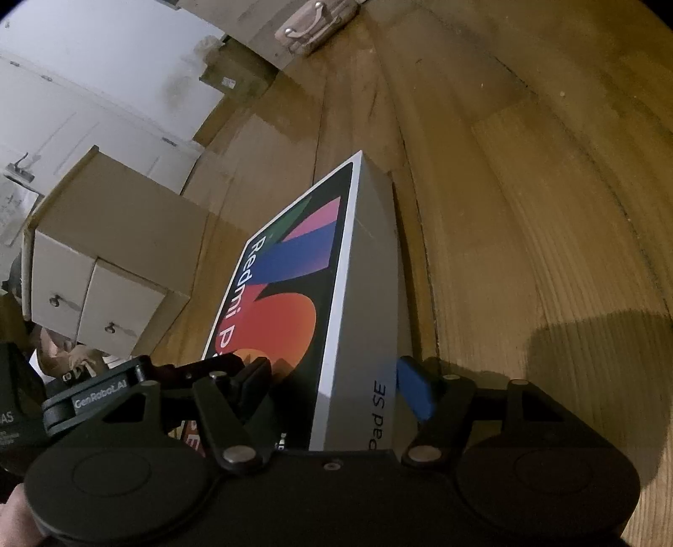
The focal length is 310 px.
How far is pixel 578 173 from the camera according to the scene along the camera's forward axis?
5.22 inches

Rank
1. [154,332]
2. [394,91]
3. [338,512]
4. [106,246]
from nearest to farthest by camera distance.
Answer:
[338,512] → [394,91] → [106,246] → [154,332]

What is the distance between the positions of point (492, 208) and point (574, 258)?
0.065 metres

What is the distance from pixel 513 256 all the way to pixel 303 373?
5.08 inches

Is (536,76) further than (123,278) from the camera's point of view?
No

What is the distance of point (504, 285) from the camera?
0.502ft

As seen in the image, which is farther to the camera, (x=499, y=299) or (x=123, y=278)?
(x=123, y=278)

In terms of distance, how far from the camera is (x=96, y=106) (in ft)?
3.542

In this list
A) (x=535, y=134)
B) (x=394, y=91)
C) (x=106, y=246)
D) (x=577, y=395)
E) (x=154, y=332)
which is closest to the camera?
(x=577, y=395)

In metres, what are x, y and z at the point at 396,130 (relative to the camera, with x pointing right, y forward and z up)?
(0.066, 0.280, 0.162)

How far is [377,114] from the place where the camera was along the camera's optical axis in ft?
1.047

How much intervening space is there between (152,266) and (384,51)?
56.0 centimetres

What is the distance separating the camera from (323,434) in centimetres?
10.8

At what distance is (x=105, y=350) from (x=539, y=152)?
852mm

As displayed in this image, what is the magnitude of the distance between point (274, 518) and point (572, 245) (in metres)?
0.174

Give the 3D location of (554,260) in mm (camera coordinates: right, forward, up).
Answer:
(119, 135, 17)

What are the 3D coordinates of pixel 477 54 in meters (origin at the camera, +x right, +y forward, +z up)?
(0.154, 0.229, 0.249)

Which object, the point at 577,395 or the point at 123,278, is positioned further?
the point at 123,278

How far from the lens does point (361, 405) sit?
0.403 ft

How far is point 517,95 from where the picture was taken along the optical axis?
18.2cm

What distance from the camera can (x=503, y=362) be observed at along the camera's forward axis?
13.9 cm

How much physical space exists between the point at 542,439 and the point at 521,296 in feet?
0.356

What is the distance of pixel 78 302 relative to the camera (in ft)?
1.602
